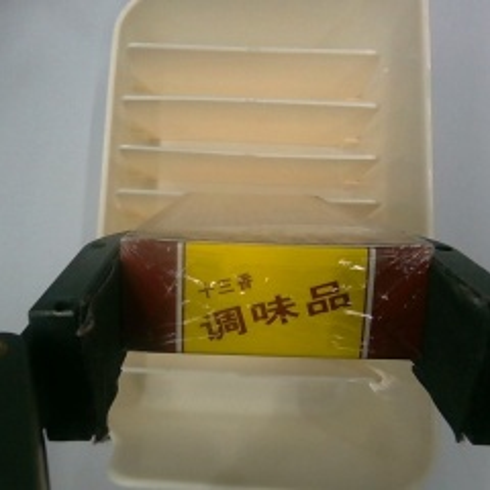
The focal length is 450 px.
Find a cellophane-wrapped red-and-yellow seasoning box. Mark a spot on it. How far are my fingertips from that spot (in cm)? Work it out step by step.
Where the fingertips would meet: at (254, 270), depth ~ 11.2 cm
Cellophane-wrapped red-and-yellow seasoning box: at (264, 276), depth ~ 7.9 cm
Ahead = object depth - fingertip depth = 7.9 - 11.2 = -3.3 cm
Right of the fingertips ~ -0.1 cm
Down from the fingertips ~ -0.1 cm
Straight-line distance = sqrt(ahead**2 + right**2 + down**2) = sqrt((-3.3)**2 + (-0.1)**2 + (-0.1)**2) = 3.3 cm
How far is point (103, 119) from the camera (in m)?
0.274
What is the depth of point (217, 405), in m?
0.253
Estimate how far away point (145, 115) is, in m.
0.225
